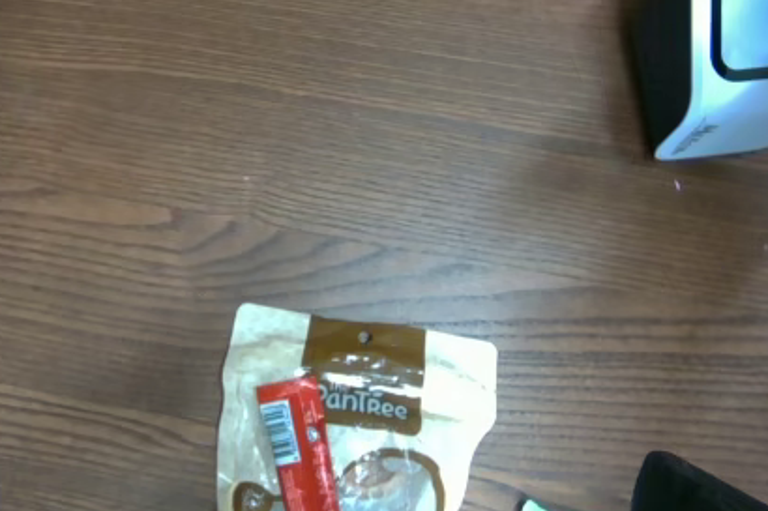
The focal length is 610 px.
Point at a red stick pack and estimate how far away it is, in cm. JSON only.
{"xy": [311, 496], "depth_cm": 31.4}
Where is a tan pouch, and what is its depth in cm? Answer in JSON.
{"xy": [349, 457], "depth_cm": 32.5}
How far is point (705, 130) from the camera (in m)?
0.349
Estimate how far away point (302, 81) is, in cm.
39.2
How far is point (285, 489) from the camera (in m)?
0.317
